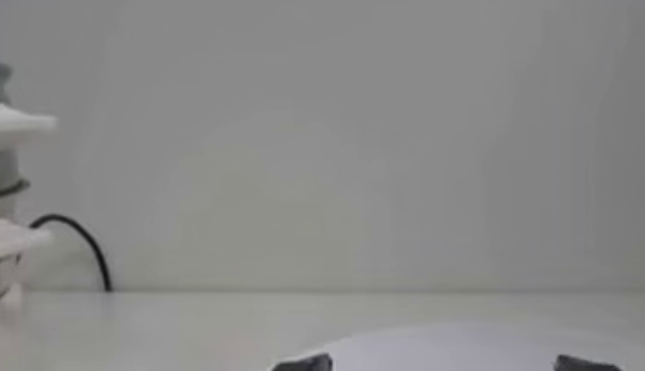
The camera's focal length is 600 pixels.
point <13, 293> observed depth: 40.2 cm
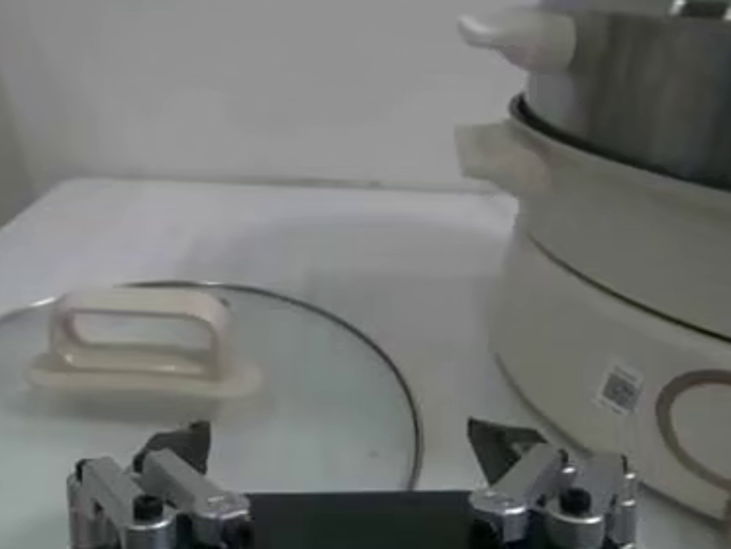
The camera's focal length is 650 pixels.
point <71, 371> observed depth: 31.3 cm
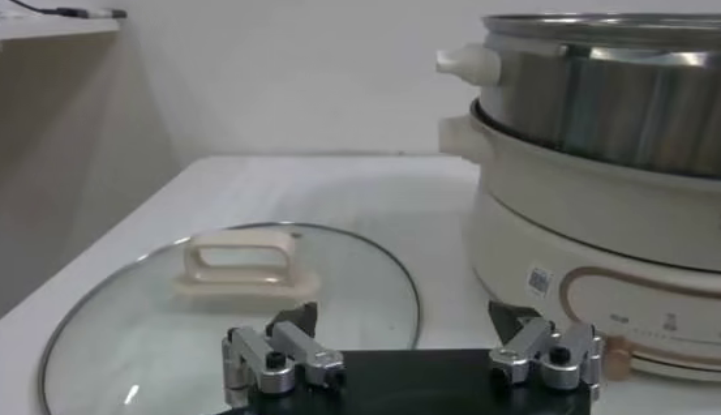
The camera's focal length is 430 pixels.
point <447, 59> observed depth: 31.4 cm
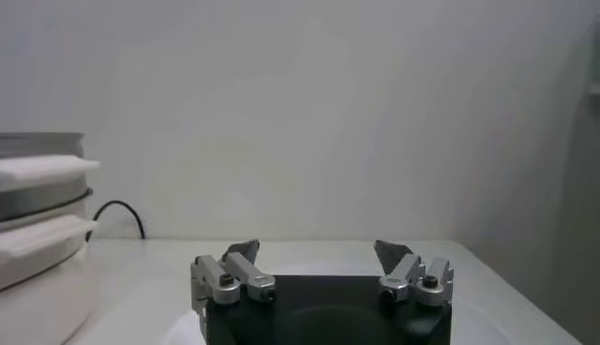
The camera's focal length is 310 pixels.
point <553, 202> observed depth: 60.2 cm
